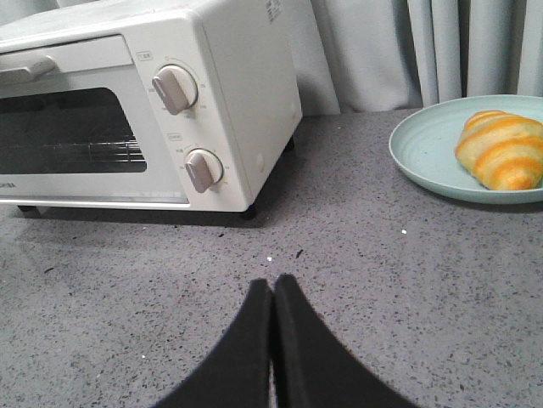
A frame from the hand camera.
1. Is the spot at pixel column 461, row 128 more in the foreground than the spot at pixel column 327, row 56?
yes
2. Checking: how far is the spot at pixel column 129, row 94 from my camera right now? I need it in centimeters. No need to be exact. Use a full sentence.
The depth at the spot at pixel column 129, row 94 is 37 centimetres.
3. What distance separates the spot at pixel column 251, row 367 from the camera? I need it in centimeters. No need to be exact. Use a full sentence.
In this image, the depth of the spot at pixel column 251, row 367 is roughly 7 centimetres.
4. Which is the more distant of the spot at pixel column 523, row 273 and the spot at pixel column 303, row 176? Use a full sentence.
Looking at the spot at pixel column 523, row 273 and the spot at pixel column 303, row 176, the one further back is the spot at pixel column 303, row 176.
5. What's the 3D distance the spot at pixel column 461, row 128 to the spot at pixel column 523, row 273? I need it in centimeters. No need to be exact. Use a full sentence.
As the crow flies, the spot at pixel column 461, row 128 to the spot at pixel column 523, row 273 is 23 centimetres.
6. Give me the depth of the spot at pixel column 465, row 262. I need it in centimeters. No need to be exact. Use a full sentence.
Seen from the camera, the spot at pixel column 465, row 262 lies at a depth of 32 centimetres.
